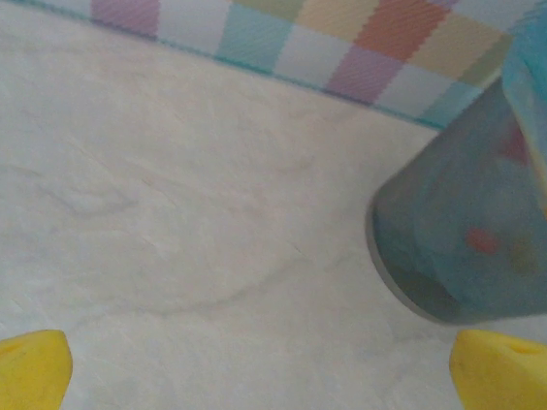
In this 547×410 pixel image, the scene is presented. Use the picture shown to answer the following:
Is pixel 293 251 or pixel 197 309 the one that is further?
pixel 293 251

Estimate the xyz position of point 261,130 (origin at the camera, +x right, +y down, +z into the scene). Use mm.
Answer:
(-17, -100, 512)

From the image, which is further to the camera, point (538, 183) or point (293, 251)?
point (293, 251)

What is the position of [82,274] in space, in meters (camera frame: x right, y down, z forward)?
(-0.184, 0.067, 0.357)

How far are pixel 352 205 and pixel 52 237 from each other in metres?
0.355

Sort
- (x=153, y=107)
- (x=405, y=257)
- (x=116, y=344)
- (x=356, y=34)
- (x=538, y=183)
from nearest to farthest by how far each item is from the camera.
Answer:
1. (x=538, y=183)
2. (x=116, y=344)
3. (x=405, y=257)
4. (x=153, y=107)
5. (x=356, y=34)

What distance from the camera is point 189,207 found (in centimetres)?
42.7

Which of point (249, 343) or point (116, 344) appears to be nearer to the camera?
point (116, 344)

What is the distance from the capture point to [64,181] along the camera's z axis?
0.390m

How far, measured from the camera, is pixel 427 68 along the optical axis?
0.564 metres

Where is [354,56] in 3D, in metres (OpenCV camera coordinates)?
(0.116, -0.213, 0.551)

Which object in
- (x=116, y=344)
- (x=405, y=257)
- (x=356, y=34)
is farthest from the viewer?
(x=356, y=34)

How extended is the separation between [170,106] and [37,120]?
0.497ft

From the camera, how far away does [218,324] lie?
1.255 feet

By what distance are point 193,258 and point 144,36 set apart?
0.336 meters

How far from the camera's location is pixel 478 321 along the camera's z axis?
1.479 feet

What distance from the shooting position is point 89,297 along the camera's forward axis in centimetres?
35.1

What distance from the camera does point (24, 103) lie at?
16.20 inches

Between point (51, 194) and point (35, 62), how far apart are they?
7.03 inches

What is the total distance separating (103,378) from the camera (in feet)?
1.072

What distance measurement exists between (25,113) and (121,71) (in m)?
0.127

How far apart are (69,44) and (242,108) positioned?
0.233 meters

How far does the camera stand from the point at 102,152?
0.419m
